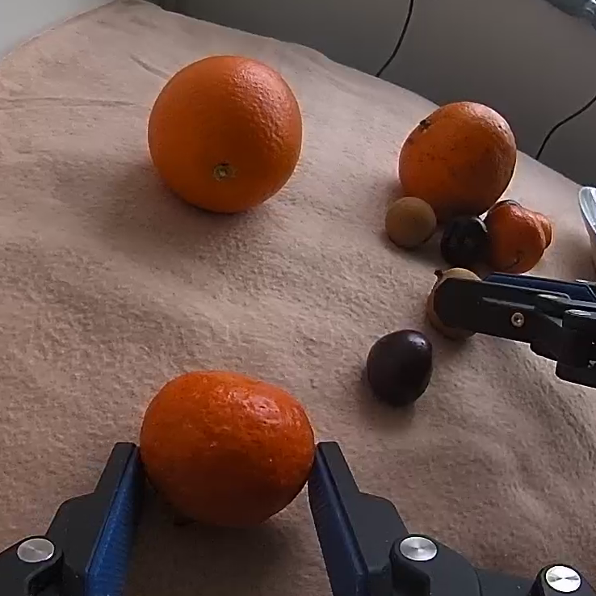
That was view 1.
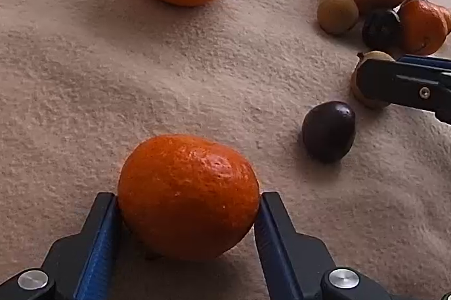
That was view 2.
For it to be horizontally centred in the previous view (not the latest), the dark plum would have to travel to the left.
